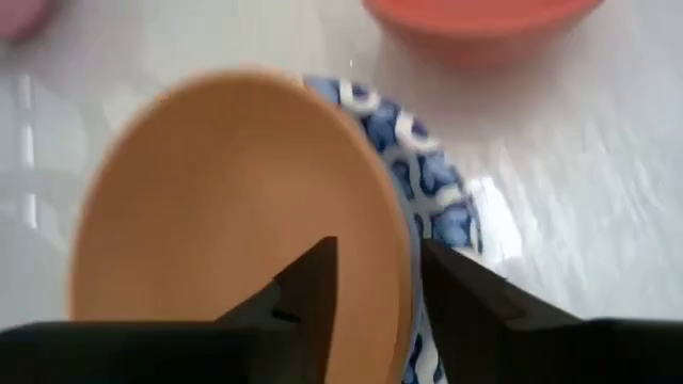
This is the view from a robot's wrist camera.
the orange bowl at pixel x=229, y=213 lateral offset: left 70 mm
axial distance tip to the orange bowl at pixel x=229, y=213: 66 mm
